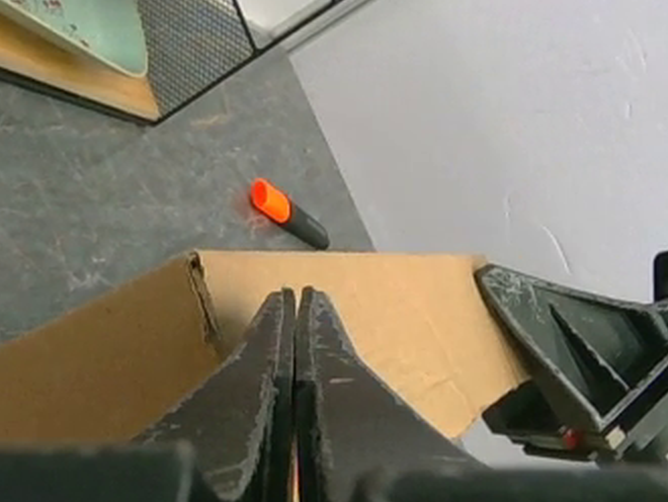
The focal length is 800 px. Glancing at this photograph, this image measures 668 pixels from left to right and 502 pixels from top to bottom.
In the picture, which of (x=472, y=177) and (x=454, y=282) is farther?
(x=472, y=177)

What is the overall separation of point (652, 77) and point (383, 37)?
0.941 ft

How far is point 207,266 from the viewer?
146mm

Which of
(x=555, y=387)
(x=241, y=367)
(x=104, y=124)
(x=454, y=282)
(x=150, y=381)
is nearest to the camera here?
(x=241, y=367)

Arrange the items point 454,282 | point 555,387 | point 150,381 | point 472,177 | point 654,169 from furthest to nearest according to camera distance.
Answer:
point 472,177 > point 654,169 > point 555,387 > point 454,282 > point 150,381

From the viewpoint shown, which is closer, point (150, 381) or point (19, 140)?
point (150, 381)

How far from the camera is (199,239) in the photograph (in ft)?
1.722

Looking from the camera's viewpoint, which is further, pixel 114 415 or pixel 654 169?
pixel 654 169

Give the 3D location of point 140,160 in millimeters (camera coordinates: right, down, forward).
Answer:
(-125, -58, 507)

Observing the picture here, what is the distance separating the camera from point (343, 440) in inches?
3.26

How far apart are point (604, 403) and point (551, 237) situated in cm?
48.2

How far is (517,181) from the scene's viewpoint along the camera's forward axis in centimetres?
82.4

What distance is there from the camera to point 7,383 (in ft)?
0.521

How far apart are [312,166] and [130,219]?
1.153 ft

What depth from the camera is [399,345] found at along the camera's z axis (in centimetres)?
22.1

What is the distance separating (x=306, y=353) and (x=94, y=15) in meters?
0.422

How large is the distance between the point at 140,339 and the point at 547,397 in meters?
0.243

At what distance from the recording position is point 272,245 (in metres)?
0.625

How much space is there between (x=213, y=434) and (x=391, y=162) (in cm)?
80.3

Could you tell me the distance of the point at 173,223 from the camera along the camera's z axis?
50.5 centimetres

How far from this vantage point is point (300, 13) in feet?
2.960

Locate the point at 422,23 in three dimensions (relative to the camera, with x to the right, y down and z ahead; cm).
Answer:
(9.7, -25.2, 87.1)

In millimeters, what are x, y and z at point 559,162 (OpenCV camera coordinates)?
(228, -90, 809)
